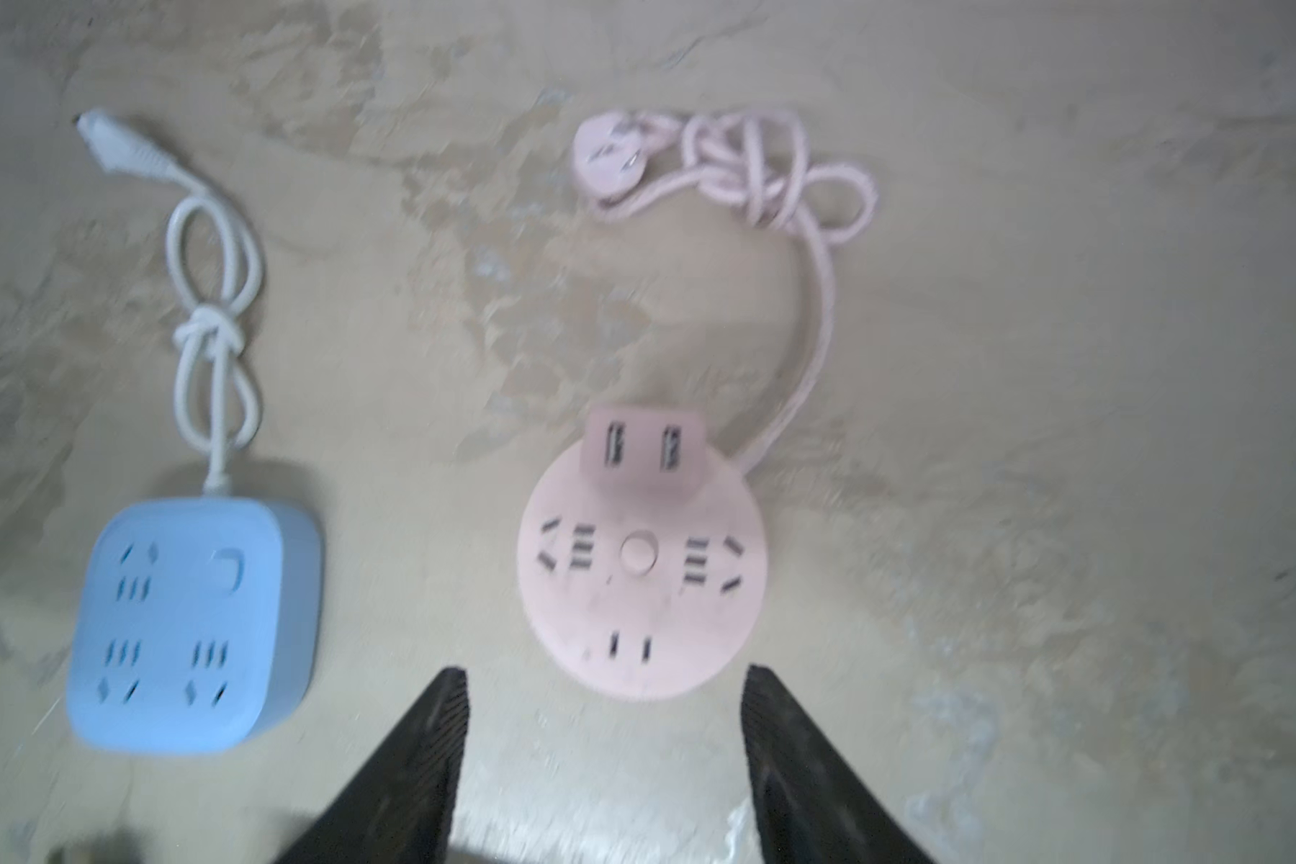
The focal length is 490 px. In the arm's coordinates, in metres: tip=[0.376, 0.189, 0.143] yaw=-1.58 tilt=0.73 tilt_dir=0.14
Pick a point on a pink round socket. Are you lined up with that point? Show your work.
Pink round socket: pixel (644, 634)
Going straight down, the gripper lands at: (632, 632)
Error right in the image ≈ 0.004 m
Error up in the image ≈ -0.001 m
Image right, in the arm's axes = (cos(yaw), sin(yaw)) = (cos(-1.58), sin(-1.58)) = (-0.009, -1.000)
Image up, in the arm's axes = (-sin(yaw), cos(yaw)) = (1.000, -0.009)
Move = error right × image right + error up × image up = 0.004 × (-0.009, -1.000) + (-0.001) × (1.000, -0.009) = (-0.001, -0.004) m
New position = tip + move = (0.376, 0.189) + (-0.001, -0.004) = (0.375, 0.185) m
Length of the move = √((-0.001)² + (-0.004)²) = 0.004 m
Lined up (within 0.02 m)? 0.004 < 0.02, so yes
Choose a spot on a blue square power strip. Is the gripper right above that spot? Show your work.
Blue square power strip: pixel (193, 646)
Going straight down, the gripper lands at: (632, 632)
Error right in the image ≈ -0.187 m
Error up in the image ≈ -0.007 m
Image right, in the arm's axes = (cos(yaw), sin(yaw)) = (cos(-1.58), sin(-1.58)) = (-0.009, -1.000)
Image up, in the arm's axes = (-sin(yaw), cos(yaw)) = (1.000, -0.009)
Move = error right × image right + error up × image up = -0.187 × (-0.009, -1.000) + (-0.007) × (1.000, -0.009) = (-0.005, 0.187) m
New position = tip + move = (0.376, 0.189) + (-0.005, 0.187) = (0.371, 0.376) m
Length of the move = √((-0.005)² + 0.187²) = 0.187 m
Lined up (within 0.02 m)? 0.187 ≥ 0.02, so no
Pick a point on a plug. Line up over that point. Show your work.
Plug: pixel (610, 145)
Going straight down, the gripper lands at: (632, 632)
Error right in the image ≈ -0.006 m
Error up in the image ≈ 0.201 m
Image right, in the arm's axes = (cos(yaw), sin(yaw)) = (cos(-1.58), sin(-1.58)) = (-0.009, -1.000)
Image up, in the arm's axes = (-sin(yaw), cos(yaw)) = (1.000, -0.009)
Move = error right × image right + error up × image up = -0.006 × (-0.009, -1.000) + 0.201 × (1.000, -0.009) = (0.201, 0.004) m
New position = tip + move = (0.376, 0.189) + (0.201, 0.004) = (0.577, 0.193) m
Length of the move = √(0.201² + 0.004²) = 0.201 m
Lined up before the move (within 0.02 m)? 0.201 ≥ 0.02, so no
